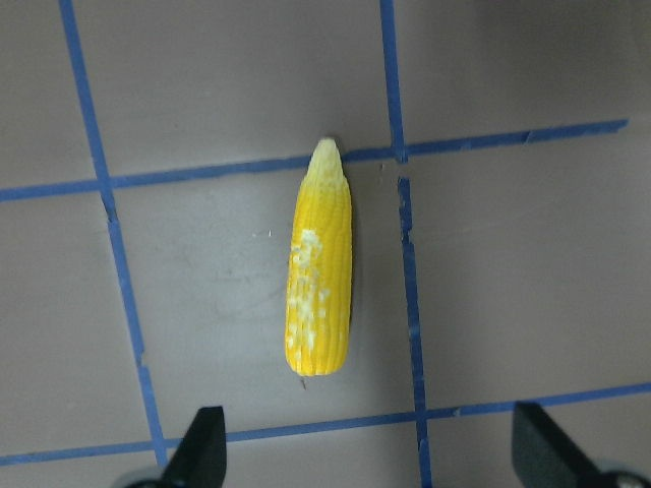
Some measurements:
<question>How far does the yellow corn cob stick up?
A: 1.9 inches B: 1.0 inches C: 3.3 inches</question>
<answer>A</answer>
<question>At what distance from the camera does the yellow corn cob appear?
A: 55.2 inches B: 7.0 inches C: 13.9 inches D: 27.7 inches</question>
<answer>C</answer>
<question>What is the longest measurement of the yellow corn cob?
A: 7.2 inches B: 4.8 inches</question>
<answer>A</answer>
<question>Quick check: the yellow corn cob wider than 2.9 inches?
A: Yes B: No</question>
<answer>B</answer>
